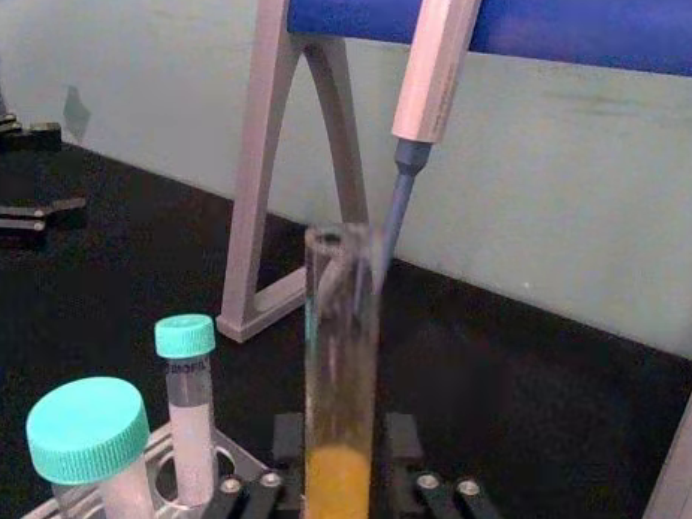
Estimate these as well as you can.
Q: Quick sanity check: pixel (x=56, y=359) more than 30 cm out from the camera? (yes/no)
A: yes
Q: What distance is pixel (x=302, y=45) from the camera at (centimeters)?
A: 36.8 cm
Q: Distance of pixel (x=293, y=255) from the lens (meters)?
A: 0.528 m
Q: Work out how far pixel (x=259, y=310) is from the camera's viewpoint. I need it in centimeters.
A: 42.3 cm
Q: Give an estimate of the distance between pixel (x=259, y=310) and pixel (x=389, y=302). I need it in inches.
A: 4.1 in
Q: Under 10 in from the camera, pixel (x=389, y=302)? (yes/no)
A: no
